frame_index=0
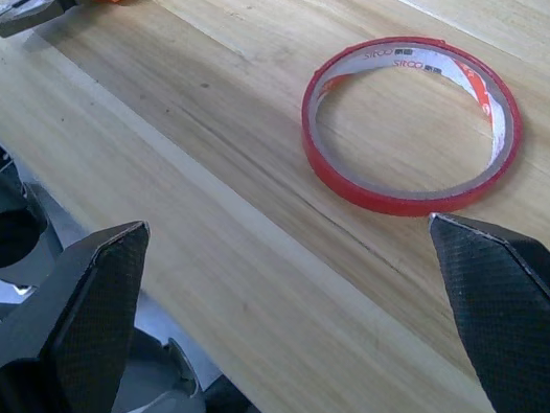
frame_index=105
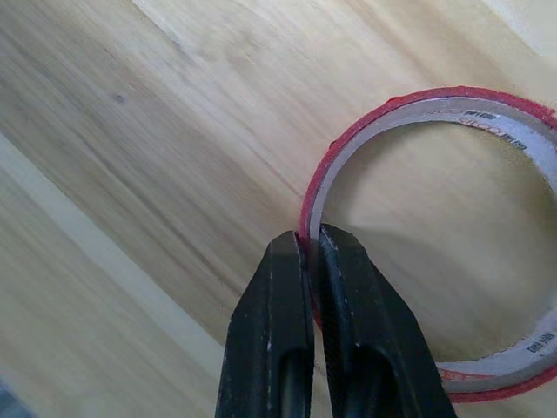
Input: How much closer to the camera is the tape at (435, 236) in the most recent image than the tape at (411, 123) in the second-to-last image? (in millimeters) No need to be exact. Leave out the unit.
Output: 81
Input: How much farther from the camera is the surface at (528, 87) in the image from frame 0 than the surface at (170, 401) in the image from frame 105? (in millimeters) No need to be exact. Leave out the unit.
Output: 78
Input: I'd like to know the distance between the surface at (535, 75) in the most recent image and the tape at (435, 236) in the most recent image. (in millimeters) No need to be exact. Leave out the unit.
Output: 58
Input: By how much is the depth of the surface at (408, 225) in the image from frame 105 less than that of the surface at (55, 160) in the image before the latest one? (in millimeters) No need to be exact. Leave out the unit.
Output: 85
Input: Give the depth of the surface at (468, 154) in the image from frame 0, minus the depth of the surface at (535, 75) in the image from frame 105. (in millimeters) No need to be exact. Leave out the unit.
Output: 74
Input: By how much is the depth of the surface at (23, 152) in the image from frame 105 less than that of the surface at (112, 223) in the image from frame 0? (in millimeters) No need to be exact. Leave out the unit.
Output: 60
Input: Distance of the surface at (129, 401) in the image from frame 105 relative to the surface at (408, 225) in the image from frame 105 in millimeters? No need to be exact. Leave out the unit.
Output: 105
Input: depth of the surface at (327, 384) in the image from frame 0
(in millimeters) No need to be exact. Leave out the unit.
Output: 142
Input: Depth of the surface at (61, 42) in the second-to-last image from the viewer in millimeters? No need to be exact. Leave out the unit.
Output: 222
